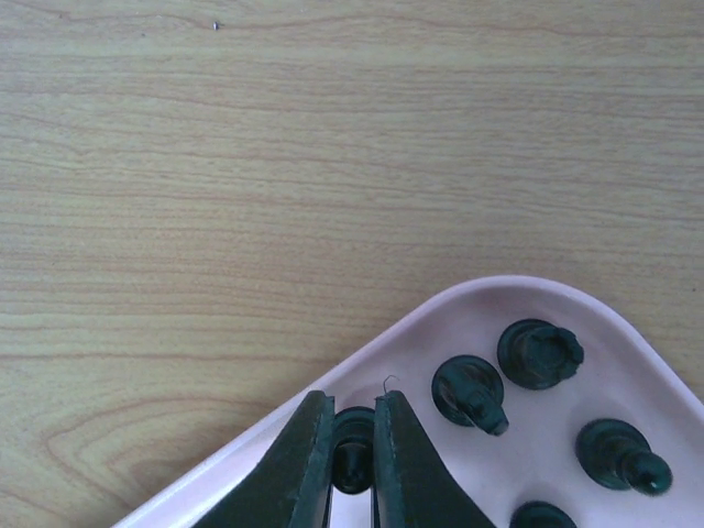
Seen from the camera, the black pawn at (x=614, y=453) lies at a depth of 94 mm.
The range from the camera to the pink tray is 102 mm.
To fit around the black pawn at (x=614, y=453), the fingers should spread 14 mm.
